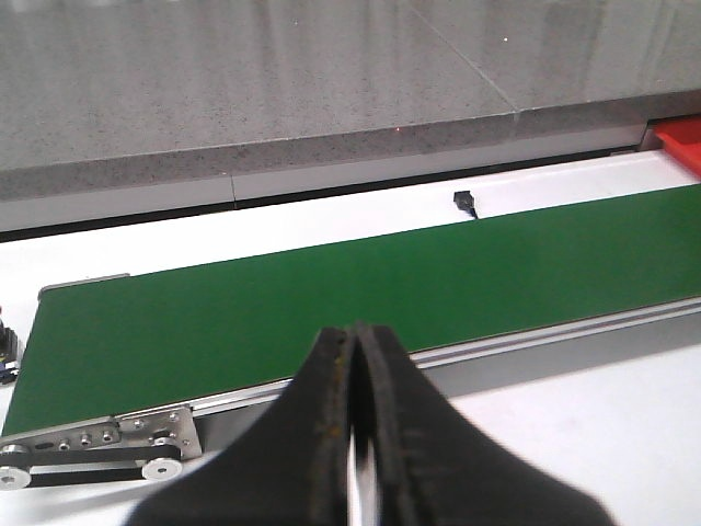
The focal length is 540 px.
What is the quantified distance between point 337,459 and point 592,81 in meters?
0.799

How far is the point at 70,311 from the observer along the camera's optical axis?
0.465 meters

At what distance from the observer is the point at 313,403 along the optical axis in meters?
0.084

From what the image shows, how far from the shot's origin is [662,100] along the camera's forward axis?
727 mm

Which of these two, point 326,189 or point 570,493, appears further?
point 326,189

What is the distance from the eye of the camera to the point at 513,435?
0.443 m

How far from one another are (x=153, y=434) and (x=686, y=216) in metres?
0.534

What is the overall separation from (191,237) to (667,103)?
0.653 metres

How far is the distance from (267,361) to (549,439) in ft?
0.776

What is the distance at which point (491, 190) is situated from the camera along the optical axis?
28.23 inches

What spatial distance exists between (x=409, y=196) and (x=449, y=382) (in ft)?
0.953

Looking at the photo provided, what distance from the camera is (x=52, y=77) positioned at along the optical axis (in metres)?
0.799

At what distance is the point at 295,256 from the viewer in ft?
1.689

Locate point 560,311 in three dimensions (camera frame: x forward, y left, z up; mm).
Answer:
(452, -175, -61)

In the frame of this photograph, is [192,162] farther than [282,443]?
Yes

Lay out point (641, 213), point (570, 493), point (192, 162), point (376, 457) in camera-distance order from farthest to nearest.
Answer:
point (192, 162), point (641, 213), point (376, 457), point (570, 493)

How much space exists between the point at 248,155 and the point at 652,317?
17.94 inches

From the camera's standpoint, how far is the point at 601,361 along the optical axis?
0.499m

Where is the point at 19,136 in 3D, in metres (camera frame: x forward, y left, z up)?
(0.659, 0.405, 0.124)

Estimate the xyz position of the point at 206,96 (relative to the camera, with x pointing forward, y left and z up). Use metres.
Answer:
(0.736, 0.198, 0.193)

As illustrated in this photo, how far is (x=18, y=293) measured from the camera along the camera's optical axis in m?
0.583

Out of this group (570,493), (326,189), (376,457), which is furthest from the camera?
(326,189)

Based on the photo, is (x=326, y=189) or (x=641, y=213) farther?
(x=326, y=189)
